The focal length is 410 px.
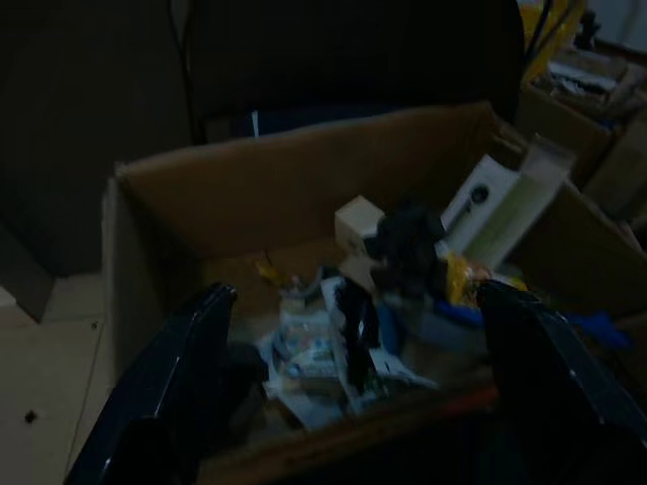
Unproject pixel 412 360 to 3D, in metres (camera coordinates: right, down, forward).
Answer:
(0.081, 0.115, 0.392)

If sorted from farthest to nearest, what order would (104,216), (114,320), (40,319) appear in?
(40,319), (104,216), (114,320)

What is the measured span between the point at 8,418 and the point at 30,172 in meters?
0.52

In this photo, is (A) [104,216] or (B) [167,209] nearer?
(A) [104,216]

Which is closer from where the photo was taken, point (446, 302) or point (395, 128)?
point (446, 302)

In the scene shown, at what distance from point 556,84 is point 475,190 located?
0.78m

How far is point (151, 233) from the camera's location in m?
0.48

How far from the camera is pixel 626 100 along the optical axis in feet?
3.25

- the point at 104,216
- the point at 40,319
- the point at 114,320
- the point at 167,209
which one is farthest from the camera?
the point at 40,319

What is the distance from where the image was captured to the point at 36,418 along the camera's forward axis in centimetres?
86.0

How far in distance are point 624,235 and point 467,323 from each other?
6.74 inches

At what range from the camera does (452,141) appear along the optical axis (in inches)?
21.52

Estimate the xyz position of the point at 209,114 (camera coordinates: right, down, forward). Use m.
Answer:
(-0.149, -0.157, 0.521)

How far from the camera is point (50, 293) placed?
103.8cm

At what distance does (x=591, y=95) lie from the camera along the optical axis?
1.00 metres

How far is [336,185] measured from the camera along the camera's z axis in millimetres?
537

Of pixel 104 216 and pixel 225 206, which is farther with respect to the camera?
pixel 225 206

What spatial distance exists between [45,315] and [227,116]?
0.83 m

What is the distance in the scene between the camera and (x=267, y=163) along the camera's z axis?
1.564 ft

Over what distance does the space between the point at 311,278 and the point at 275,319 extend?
0.08 meters

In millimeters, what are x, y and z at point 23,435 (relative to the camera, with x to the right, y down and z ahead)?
(-623, 404, 840)

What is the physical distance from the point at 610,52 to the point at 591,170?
1.098 feet

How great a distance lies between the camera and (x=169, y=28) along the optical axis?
0.69m
